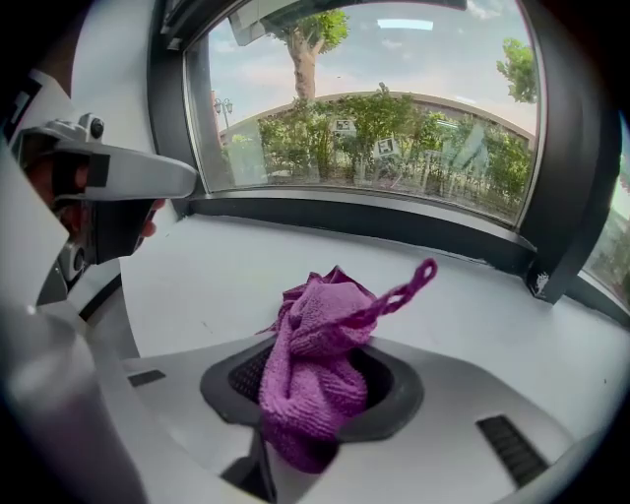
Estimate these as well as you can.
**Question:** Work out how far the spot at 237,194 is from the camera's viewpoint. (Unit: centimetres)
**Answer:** 34.5

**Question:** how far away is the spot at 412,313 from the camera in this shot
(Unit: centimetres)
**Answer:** 12.6

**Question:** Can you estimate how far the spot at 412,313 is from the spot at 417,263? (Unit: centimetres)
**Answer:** 8.0

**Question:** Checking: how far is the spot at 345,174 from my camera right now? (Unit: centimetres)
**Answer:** 27.6

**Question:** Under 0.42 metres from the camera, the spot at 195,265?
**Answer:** yes

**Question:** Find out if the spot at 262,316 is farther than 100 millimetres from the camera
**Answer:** yes

